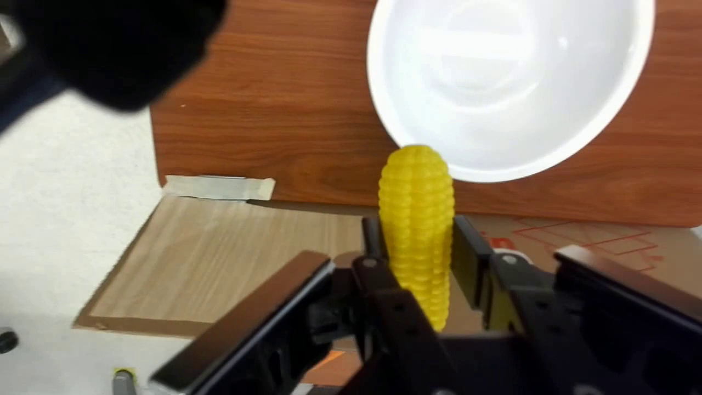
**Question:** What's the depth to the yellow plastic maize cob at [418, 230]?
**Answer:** It's 16.1 cm away.

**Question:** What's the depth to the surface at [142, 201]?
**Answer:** It's 137.2 cm away.

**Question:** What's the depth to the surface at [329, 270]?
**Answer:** It's 12.1 cm away.

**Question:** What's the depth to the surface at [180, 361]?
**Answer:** It's 8.5 cm away.

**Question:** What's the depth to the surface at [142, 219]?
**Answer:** It's 140.4 cm away.

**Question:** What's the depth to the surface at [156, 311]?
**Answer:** It's 33.0 cm away.

